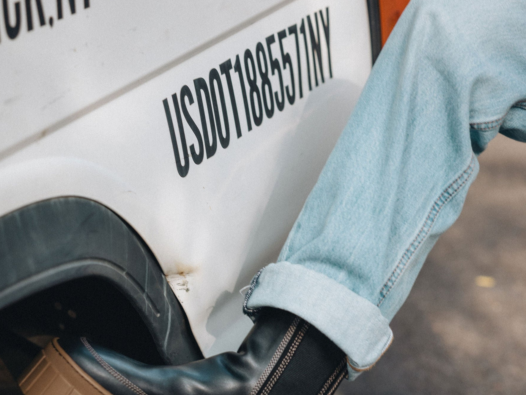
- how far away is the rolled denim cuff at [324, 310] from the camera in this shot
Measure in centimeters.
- Estimated at 95.5 centimetres.
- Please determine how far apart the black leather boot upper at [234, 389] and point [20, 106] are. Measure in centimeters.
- About 35.2 centimetres apart.
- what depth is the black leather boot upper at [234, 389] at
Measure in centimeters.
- The camera is 97.2 centimetres from the black leather boot upper at [234, 389].
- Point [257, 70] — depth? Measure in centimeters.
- It's 100.3 centimetres away.
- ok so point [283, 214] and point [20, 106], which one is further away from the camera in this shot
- I'd go with point [283, 214].
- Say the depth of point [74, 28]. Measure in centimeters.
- It's roughly 80.8 centimetres from the lens.
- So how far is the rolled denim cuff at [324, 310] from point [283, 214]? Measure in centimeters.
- 17.4 centimetres
